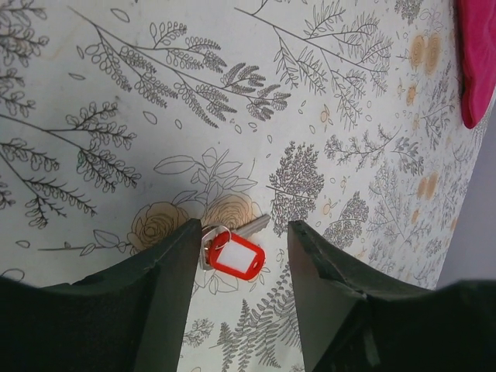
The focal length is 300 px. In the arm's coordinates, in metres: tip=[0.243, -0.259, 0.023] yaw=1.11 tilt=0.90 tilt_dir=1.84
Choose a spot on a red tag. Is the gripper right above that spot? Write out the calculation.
Red tag: pixel (240, 259)
Where the gripper would land: (220, 217)
Gap right in the image ≈ 0.012 m
Gap up in the image ≈ -0.030 m
Image right, in the arm's axes = (cos(yaw), sin(yaw)) = (cos(1.11), sin(1.11)) = (0.445, 0.896)
Image up, in the arm's axes = (-sin(yaw), cos(yaw)) = (-0.896, 0.445)
Move = gap right · image right + gap up · image up = 0.012 · (0.445, 0.896) + (-0.030) · (-0.896, 0.445) = (0.032, -0.003) m
New position = tip + move = (0.243, -0.259) + (0.032, -0.003) = (0.275, -0.262) m
Distance to move = √(0.032² + (-0.003)²) = 0.032 m
Lined up (within 0.02 m)? 0.032 ≥ 0.02, so no
